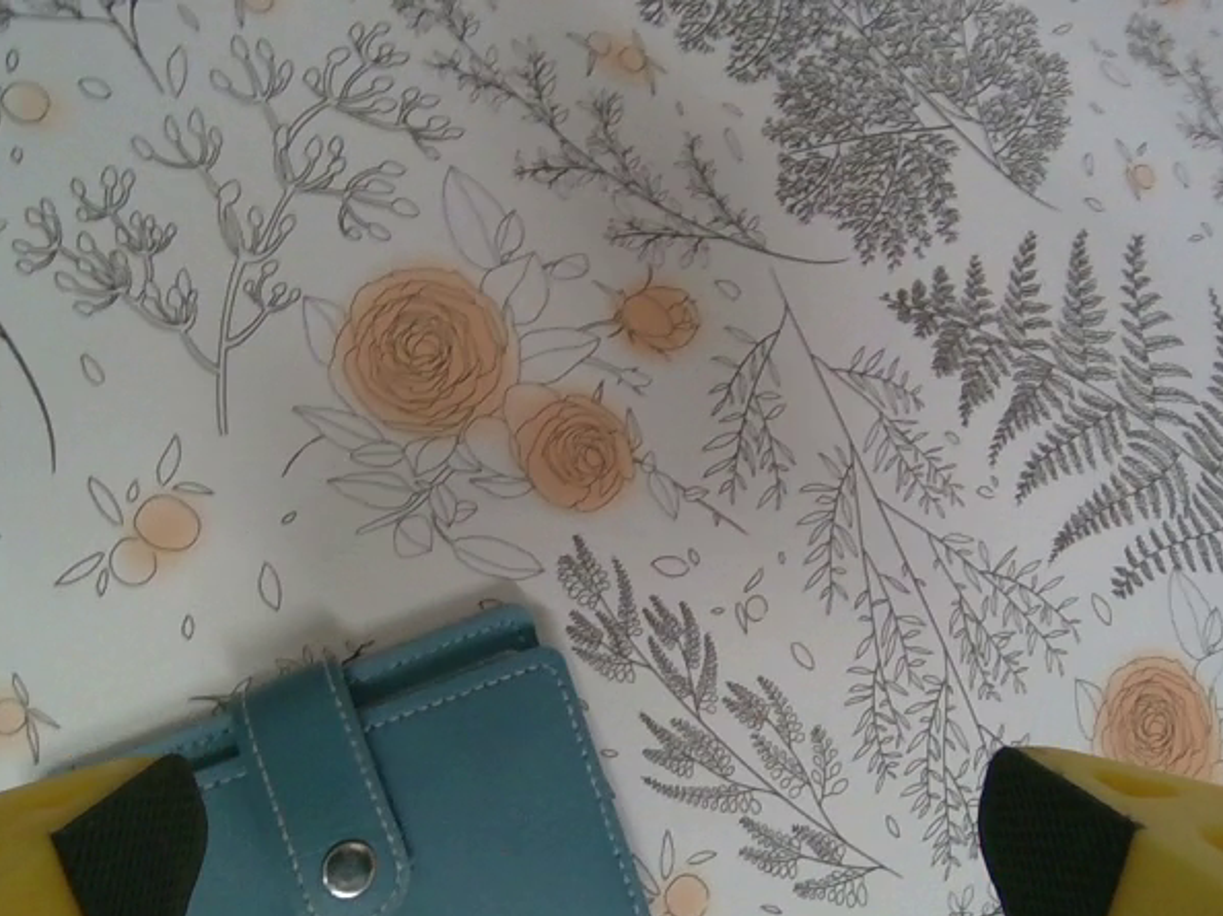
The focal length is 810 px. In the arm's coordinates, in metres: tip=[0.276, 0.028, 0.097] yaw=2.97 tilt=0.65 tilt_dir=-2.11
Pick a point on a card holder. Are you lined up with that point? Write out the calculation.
Card holder: at (447, 828)
Where the gripper would land, going straight down: (492, 714)
Error right in the image ≈ -0.009 m
Error up in the image ≈ -0.022 m
Image right, in the arm's axes = (cos(yaw), sin(yaw)) = (cos(2.97), sin(2.97)) = (-0.985, 0.171)
Image up, in the arm's axes = (-sin(yaw), cos(yaw)) = (-0.171, -0.985)
Move = error right × image right + error up × image up = -0.009 × (-0.985, 0.171) + (-0.022) × (-0.171, -0.985) = (0.013, 0.020) m
Goal = tip + move = (0.276, 0.028) + (0.013, 0.020) = (0.289, 0.048) m
Distance to move = √(0.013² + 0.020²) = 0.024 m
Lined up (within 0.02 m)? 0.024 ≥ 0.02, so no
